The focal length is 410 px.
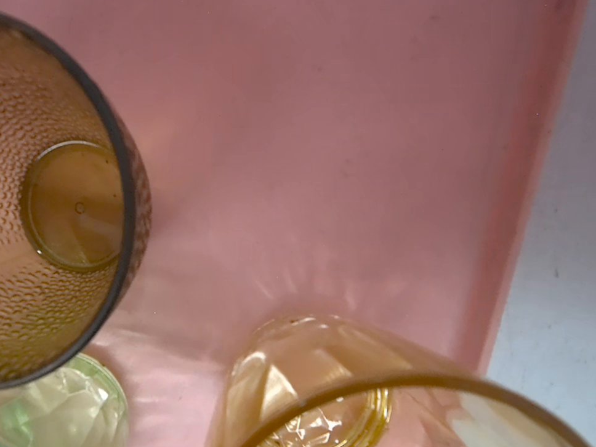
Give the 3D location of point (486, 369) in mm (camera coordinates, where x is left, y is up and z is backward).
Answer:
(-70, -55, -181)

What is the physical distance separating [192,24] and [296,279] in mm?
96

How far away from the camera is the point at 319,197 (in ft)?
0.540

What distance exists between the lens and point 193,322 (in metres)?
0.157

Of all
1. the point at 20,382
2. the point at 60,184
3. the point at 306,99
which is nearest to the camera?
the point at 20,382

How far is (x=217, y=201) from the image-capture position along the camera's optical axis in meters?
0.157

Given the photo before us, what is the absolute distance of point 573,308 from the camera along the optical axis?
0.613 ft

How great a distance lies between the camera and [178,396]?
0.157 m

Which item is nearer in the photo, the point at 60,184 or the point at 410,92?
the point at 60,184

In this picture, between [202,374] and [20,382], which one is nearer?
[20,382]

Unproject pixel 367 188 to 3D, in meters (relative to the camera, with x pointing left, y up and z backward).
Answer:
(-0.023, 0.011, -0.168)

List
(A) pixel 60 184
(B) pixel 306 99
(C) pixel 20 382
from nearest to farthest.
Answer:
(C) pixel 20 382 → (A) pixel 60 184 → (B) pixel 306 99

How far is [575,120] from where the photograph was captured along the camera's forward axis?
7.21 inches

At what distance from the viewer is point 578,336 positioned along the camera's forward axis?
0.616 feet

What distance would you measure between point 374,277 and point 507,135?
65mm

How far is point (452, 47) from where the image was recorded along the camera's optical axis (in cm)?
17.1

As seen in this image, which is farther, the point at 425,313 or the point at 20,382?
the point at 425,313

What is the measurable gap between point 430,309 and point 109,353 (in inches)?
4.99

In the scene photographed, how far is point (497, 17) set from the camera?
17.3 centimetres

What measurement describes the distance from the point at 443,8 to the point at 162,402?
6.72 inches

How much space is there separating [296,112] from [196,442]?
5.06 inches

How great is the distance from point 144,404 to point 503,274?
146mm

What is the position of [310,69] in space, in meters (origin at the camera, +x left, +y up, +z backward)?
(-0.002, 0.051, -0.162)
